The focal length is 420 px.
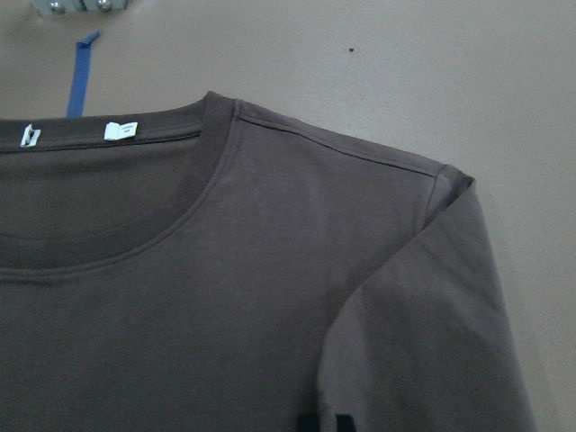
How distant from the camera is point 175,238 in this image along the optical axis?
9.02 inches

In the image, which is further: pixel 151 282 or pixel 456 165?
pixel 456 165

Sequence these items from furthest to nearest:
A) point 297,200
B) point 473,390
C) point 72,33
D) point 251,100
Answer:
1. point 72,33
2. point 251,100
3. point 297,200
4. point 473,390

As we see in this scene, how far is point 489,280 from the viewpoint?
21.8 cm

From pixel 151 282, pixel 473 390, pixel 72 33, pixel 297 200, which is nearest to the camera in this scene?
pixel 473 390

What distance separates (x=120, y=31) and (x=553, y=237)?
12.38 inches

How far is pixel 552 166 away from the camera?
0.838 ft

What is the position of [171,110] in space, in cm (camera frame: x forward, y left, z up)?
(26.8, 7.6, 6.7)

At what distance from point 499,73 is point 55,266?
0.30 m

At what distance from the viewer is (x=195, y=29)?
302 mm

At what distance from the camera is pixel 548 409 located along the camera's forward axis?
0.20 m

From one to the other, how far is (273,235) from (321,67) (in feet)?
0.43

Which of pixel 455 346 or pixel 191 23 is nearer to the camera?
pixel 455 346

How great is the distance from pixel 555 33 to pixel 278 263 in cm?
27.3

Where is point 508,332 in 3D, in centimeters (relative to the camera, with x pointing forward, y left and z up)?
(20.3, -10.7, -5.8)

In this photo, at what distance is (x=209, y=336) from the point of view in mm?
207

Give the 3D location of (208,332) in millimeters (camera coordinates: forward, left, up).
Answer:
(208, 40, -59)

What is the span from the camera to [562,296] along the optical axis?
8.62 inches

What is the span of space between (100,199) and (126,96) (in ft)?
0.25

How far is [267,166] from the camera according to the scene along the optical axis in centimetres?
25.1

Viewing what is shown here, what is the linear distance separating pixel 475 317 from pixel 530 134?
0.440 feet

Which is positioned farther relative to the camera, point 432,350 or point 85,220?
point 85,220

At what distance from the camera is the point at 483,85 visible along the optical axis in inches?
11.16
